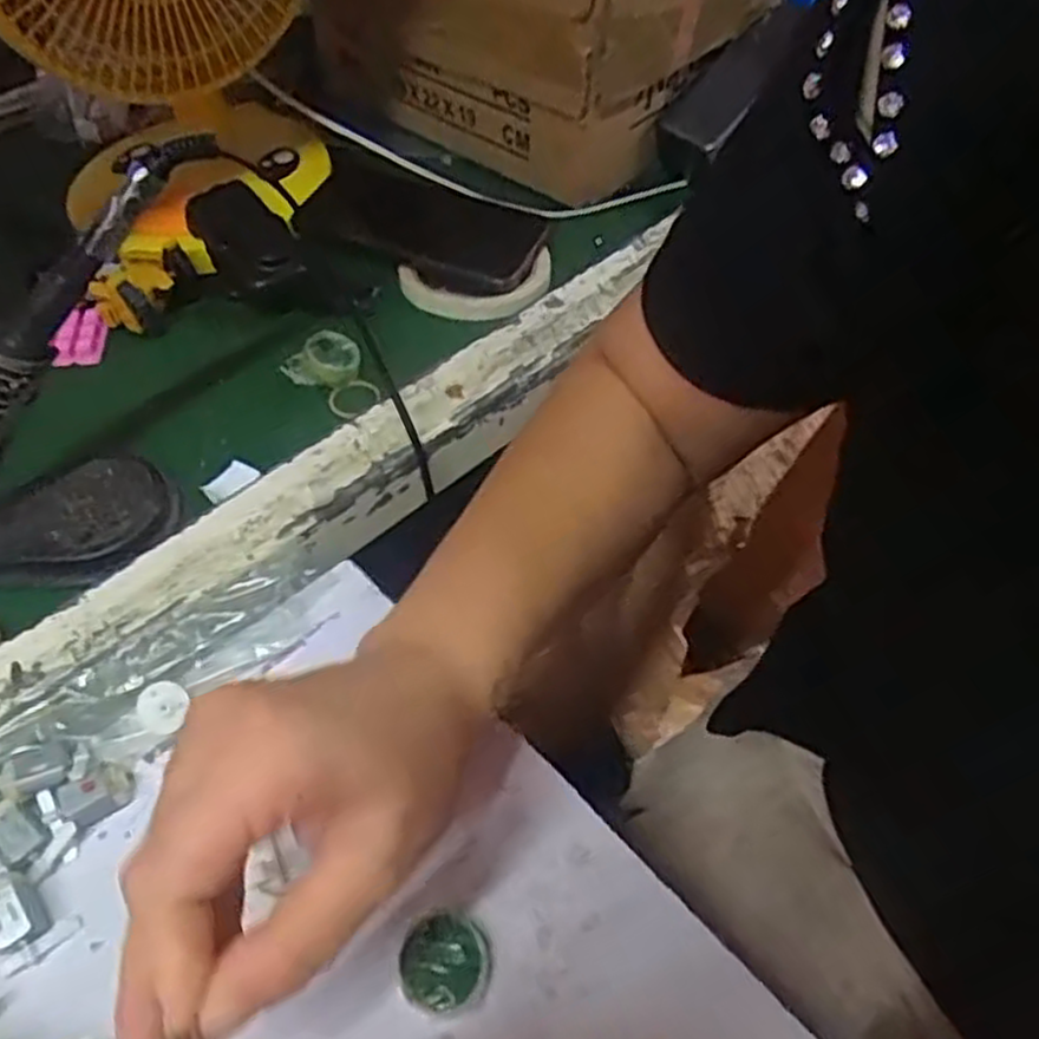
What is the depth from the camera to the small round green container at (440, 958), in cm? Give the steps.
Edge pixels: (446, 911), (446, 1016)
True size parallel to the image plane ≈ 3.9 cm
Size in the image = 1016 − 911 = 105 px
Focal length ≈ 910 px
Distance from the camera = focal length × true size / size in the image = 910 × 3.9 / 105 = 33.8 cm
